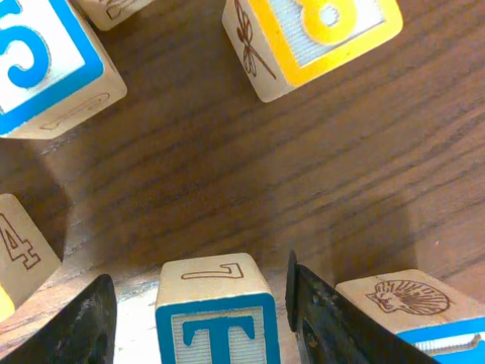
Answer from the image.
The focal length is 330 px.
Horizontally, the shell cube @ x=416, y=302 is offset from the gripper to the right.
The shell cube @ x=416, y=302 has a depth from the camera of 92mm.
